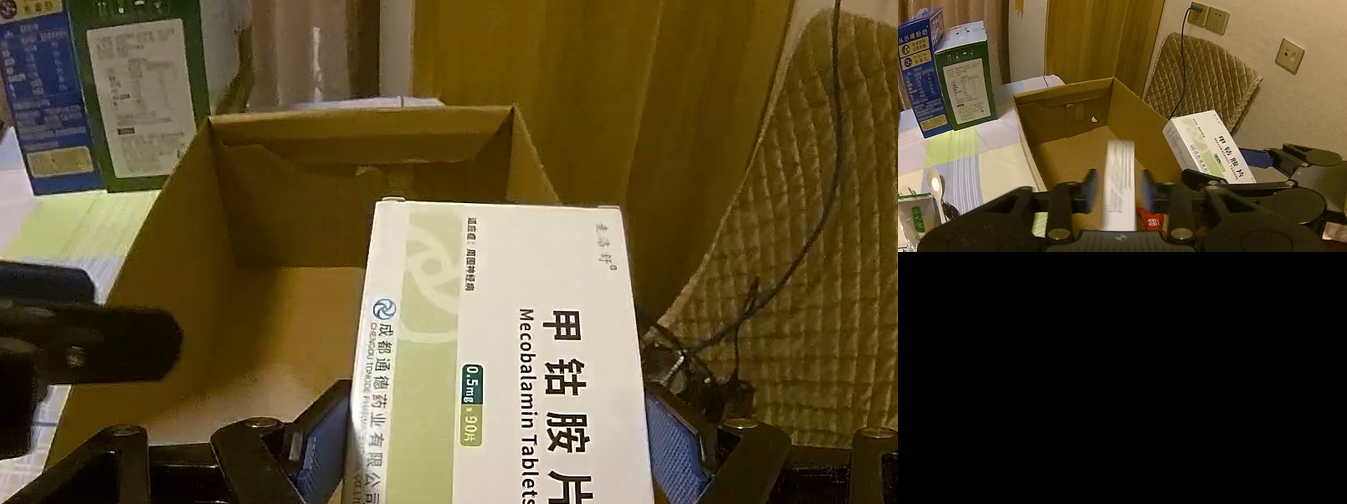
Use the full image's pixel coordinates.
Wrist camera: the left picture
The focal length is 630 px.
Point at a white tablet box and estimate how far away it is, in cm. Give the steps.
Position in the image: (509, 385)
Endpoints: (353, 384), (645, 395)
Apparent span = sqrt((645 - 353)^2 + (395 - 384)^2) = 292 px
True span ≈ 6.3 cm
Distance from the camera = focal length * true span / apparent span = 630 * 6.3 / 292 = 13.6 cm
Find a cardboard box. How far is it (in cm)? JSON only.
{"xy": [183, 218], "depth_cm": 33.8}
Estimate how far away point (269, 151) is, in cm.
40.0
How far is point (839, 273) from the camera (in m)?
0.616
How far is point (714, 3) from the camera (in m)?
0.735
